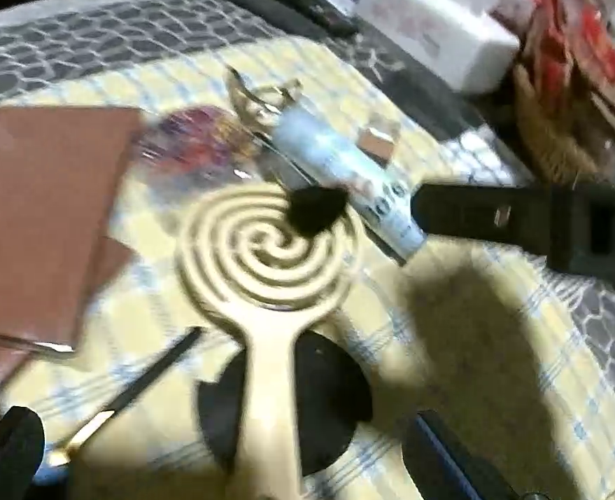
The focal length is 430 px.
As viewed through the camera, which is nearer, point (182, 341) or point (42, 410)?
point (42, 410)

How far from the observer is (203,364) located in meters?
0.192

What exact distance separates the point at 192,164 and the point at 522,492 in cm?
27.5

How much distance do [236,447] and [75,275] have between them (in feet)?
0.357

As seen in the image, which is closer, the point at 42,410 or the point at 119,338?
the point at 42,410

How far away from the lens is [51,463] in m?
0.141

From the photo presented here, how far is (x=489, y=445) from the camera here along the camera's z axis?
0.698 ft

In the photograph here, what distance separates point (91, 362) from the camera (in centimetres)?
17.5

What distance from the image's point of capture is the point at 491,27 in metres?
0.392

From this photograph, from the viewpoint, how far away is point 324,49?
408 millimetres

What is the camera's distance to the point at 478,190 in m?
0.120

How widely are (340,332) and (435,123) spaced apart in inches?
10.01

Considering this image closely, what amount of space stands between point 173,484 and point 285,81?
314mm

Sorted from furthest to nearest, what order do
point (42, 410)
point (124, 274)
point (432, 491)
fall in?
point (124, 274) > point (42, 410) > point (432, 491)

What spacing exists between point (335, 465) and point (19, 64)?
1.264 feet

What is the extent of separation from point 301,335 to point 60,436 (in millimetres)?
125

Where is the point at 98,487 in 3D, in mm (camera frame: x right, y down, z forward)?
(-84, 99, 144)

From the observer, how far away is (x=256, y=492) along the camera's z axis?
151 millimetres

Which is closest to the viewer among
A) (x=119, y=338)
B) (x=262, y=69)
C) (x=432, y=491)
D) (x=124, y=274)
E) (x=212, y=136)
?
(x=432, y=491)

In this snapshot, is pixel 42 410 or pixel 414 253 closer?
pixel 42 410

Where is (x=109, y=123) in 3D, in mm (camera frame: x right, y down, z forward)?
(-124, -85, 250)

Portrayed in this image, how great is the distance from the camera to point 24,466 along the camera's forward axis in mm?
73

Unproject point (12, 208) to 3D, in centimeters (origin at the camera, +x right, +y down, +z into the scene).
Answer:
(-15.5, -2.6, 19.1)
